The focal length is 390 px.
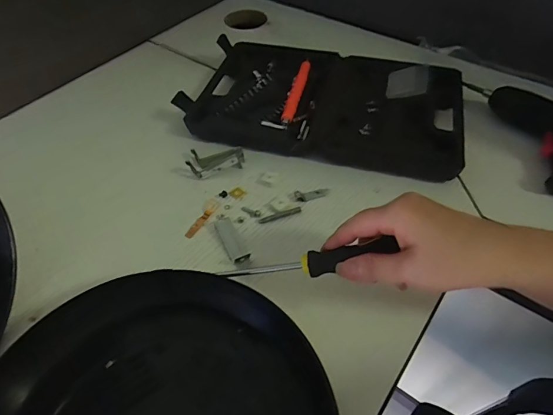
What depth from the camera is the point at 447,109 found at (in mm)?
514

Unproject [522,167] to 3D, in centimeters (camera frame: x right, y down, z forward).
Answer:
(28.6, -4.7, 45.0)

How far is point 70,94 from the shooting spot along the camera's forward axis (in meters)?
0.574

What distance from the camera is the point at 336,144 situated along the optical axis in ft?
1.518

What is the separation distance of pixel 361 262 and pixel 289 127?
249 mm

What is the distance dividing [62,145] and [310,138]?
30.3 centimetres

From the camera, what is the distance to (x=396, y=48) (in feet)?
2.137

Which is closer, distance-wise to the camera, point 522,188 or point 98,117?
point 522,188

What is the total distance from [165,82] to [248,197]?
0.266 meters

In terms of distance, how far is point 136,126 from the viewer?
1.677 feet

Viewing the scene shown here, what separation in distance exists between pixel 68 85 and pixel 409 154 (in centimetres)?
51.4

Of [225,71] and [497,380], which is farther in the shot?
[497,380]

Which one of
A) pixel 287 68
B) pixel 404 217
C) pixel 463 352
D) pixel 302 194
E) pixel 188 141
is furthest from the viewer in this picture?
pixel 463 352

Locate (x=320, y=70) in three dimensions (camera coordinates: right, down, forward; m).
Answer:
(0.064, -0.200, 0.566)

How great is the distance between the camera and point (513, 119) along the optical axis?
1.595ft

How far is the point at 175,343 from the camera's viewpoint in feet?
1.037

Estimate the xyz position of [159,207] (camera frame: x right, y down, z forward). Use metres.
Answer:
(-0.130, 0.000, 0.430)

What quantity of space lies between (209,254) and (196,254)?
0.014m

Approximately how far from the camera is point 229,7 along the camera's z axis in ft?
2.541

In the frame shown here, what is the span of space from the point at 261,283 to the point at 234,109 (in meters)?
0.247

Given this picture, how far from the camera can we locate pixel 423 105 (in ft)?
1.654

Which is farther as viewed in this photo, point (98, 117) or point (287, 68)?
point (287, 68)

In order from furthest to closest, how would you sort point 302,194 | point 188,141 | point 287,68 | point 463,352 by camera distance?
point 463,352
point 287,68
point 188,141
point 302,194
